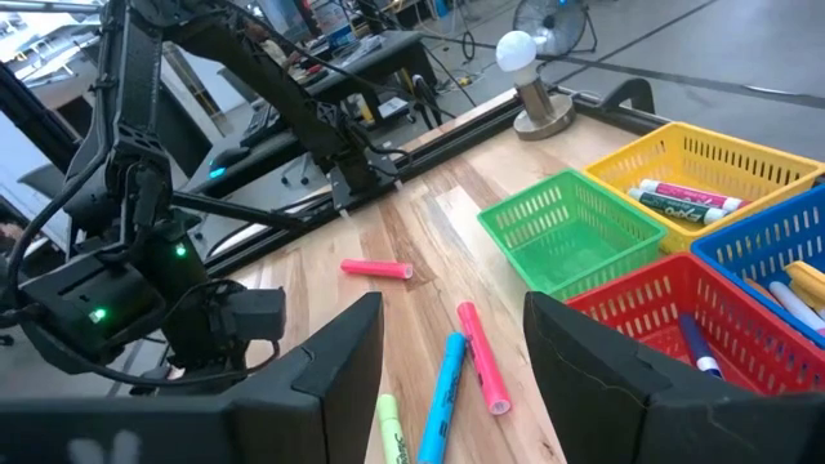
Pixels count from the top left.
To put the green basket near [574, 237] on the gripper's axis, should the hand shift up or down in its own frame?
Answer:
Down.
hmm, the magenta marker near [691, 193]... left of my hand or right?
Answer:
Right.
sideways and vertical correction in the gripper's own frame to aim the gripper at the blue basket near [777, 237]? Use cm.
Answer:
25.1 cm right, then 5.2 cm down.
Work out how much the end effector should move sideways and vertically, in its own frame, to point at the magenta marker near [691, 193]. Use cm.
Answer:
25.0 cm right, then 4.6 cm down.
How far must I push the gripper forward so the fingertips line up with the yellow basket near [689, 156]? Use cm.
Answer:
32.9 cm.
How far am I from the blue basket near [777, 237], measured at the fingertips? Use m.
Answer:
0.315 m.
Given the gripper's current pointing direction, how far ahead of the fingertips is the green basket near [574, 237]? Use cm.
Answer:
31.8 cm.
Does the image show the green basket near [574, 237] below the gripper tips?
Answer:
No.
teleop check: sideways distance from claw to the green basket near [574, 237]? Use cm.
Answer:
15.9 cm right.
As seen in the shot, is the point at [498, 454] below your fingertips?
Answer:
Yes.
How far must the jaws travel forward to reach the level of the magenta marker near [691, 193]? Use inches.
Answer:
11.1 in.
